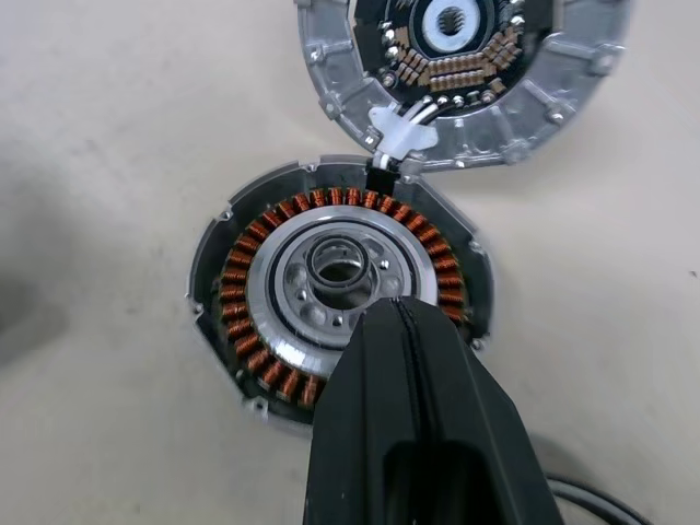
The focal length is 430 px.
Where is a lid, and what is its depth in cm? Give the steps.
Position in the image: (439, 84)
Endpoints: (315, 85), (596, 85)
Span in the image = 596 - 315 = 281 px
Real span ≈ 8.6 cm
Depth = focal length · real span / span in the image = 430 · 8.6 / 281 = 13.2 cm
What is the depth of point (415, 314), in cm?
8.2
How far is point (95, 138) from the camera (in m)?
0.189
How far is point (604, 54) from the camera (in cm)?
12.0
